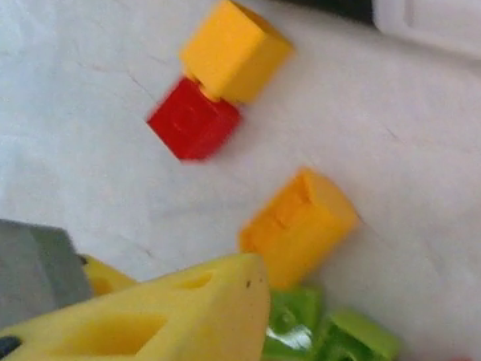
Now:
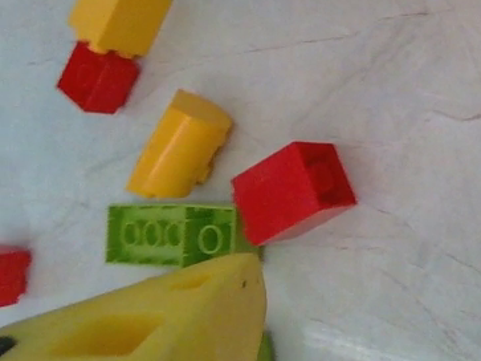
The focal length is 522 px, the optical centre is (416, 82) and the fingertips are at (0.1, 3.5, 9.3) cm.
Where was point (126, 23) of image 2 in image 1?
[249, 74]
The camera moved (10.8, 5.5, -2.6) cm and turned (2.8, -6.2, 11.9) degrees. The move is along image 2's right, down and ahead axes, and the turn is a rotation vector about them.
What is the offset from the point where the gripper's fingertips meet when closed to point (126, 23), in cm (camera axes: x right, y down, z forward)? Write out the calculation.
In image 1: (249, 74)
Lens distortion: small
With the camera's turn undone = (249, 74) rotated by (-2.8, 6.2, -11.9) degrees = (313, 127)
Shift in x = 313 - 126 = 187 px
Pixels from centre = 313 - 416 = -103 px
Depth = (focal length * move right - pixels from centre * move ahead) / shift = (522 * 10.8 - (-103) * (-2.6)) / 187 = (5637.6 - 267.8) / 187 = 5369.8 / 187 = 28.7 cm
Right of the camera ~ -16.1 cm
Down from the camera ~ -3.3 cm
Offset = (right, down, depth) - fingertips = (-16.1, -3.3, 28.7) - (0.1, 3.5, 9.3) = (-16.2, -6.8, 19.4) cm
Between the fingers? no
